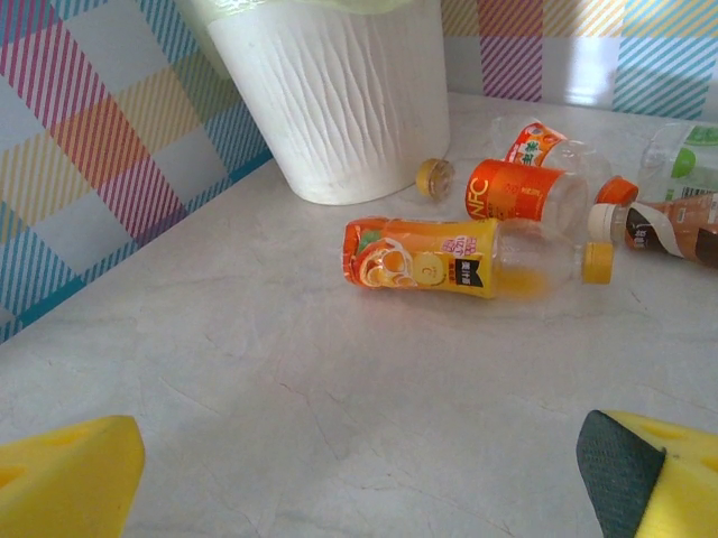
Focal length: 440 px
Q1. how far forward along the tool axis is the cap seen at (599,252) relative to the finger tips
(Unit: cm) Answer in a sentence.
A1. Projected onto the approach axis, the distance from the fingertips to the cap seen at (599,252) comes to 21.3 cm.

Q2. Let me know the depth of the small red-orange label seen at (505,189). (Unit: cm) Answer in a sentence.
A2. The z-distance from the camera to the small red-orange label seen at (505,189) is 37.1 cm.

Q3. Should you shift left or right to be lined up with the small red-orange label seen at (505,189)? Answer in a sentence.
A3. In the photo, the small red-orange label seen at (505,189) is found to the right of the gripper.

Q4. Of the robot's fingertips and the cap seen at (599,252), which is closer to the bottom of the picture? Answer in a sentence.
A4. The robot's fingertips are nearer the bottom of the picture than the cap seen at (599,252).

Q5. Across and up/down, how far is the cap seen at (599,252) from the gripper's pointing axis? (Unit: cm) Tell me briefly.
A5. Go 16.9 cm right and 5.1 cm down.

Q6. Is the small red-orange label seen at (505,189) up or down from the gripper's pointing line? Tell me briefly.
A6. The gripper should go down.

